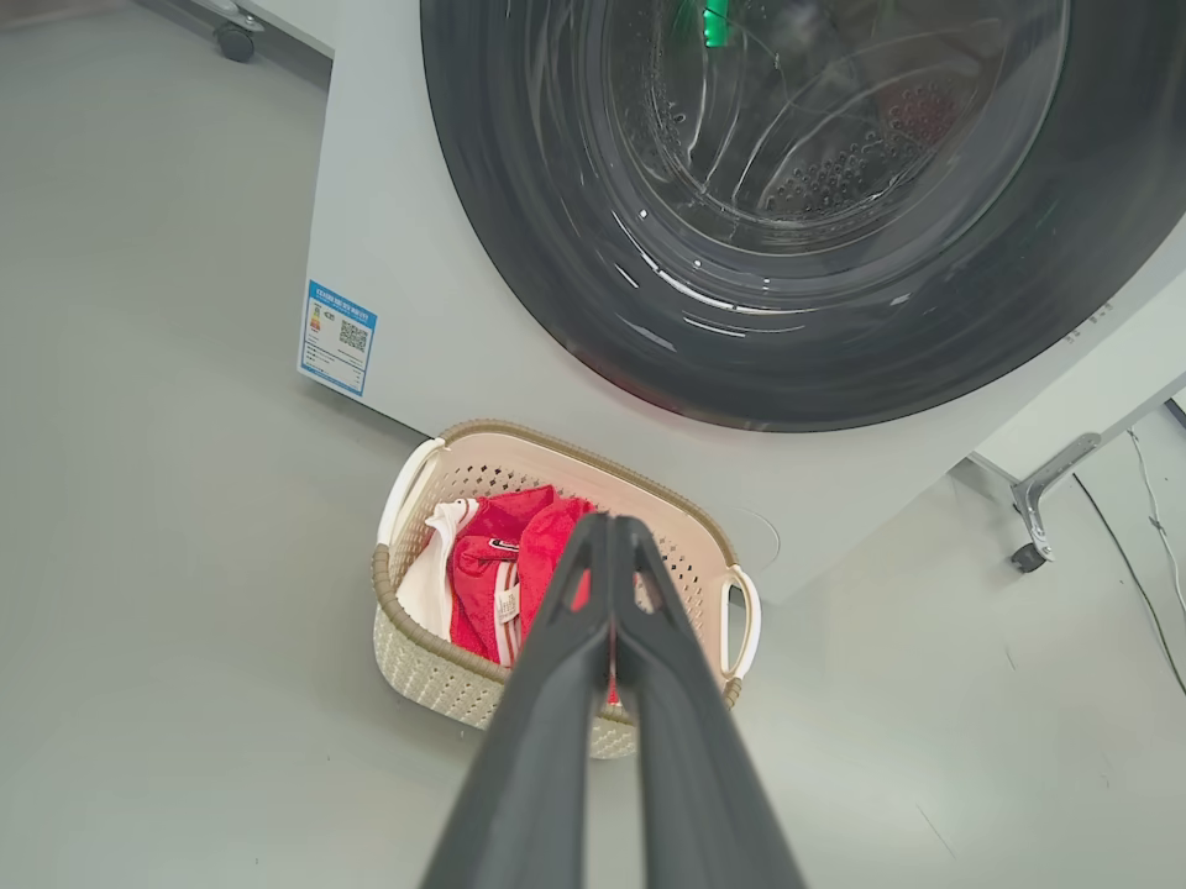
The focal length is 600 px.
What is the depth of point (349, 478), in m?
0.57
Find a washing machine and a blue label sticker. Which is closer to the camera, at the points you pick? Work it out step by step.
Washing machine: pixel (729, 236), depth ≈ 46.1 cm
Blue label sticker: pixel (340, 322), depth ≈ 54.4 cm
Comparison: 46.1 < 54.4
Answer: washing machine
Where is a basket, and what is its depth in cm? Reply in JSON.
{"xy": [493, 458], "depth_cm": 51.2}
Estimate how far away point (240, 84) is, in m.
0.92
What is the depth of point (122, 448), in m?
0.48
